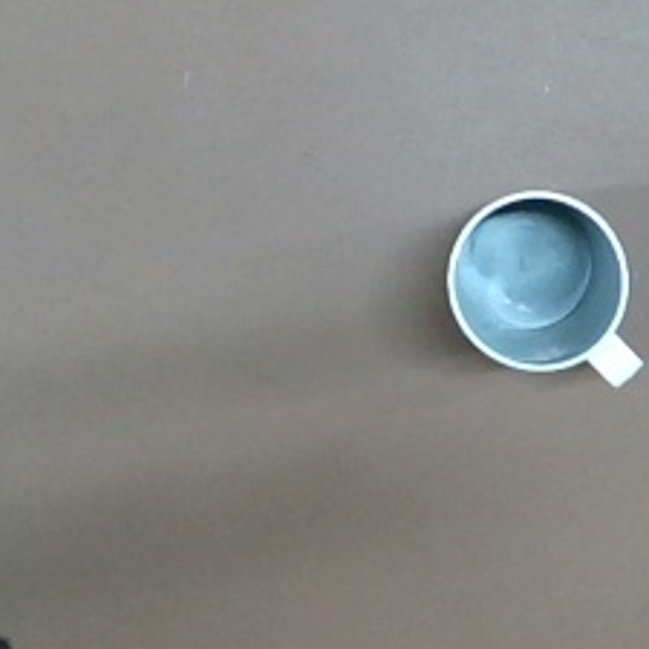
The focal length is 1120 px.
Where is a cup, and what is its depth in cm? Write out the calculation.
Pixel: (540, 284)
Edge pixels: (525, 194), (551, 371)
Span in the image = √((551 - 525)² + (371 - 194)²) = 179 px
True span ≈ 9.3 cm
Distance = focal length × true span / span in the image = 1120 × 9.3 / 179 = 58.2 cm
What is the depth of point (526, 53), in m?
0.594
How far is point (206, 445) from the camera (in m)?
0.618
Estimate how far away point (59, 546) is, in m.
0.626
